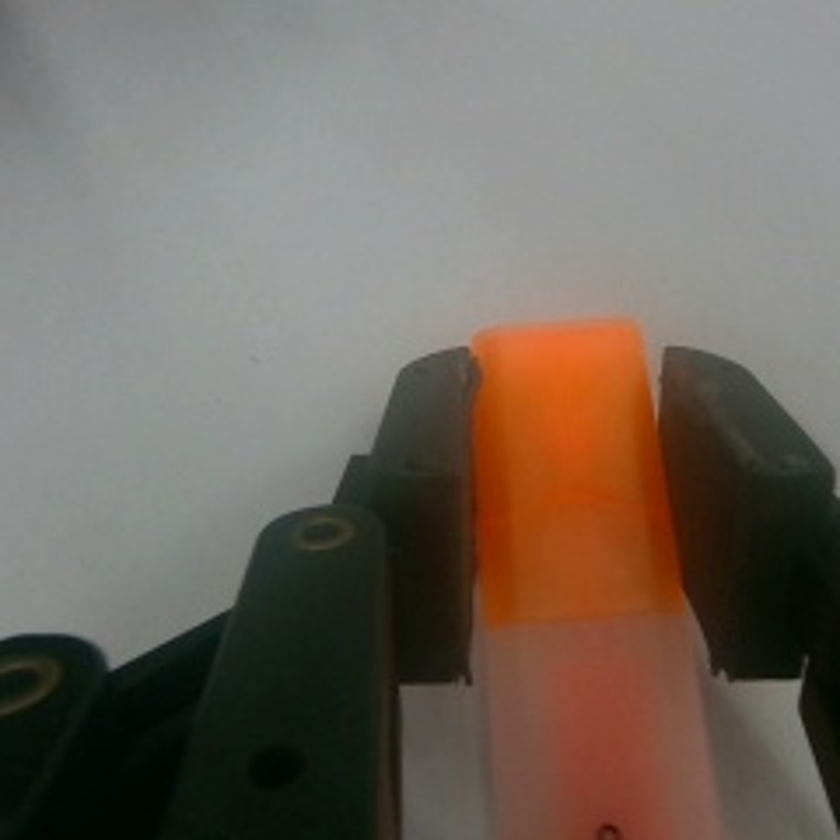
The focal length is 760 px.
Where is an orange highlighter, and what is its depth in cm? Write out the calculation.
Position in the image: (600, 747)
Edges: (485, 591), (677, 577)
Span in the image = sqrt((677 - 485)^2 + (591 - 577)^2) = 193 px
True span: about 2.1 cm
Depth = focal length * true span / span in the image = 760 * 2.1 / 193 = 8.3 cm
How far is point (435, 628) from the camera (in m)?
0.075
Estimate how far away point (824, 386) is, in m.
0.116
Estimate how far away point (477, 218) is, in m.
0.129
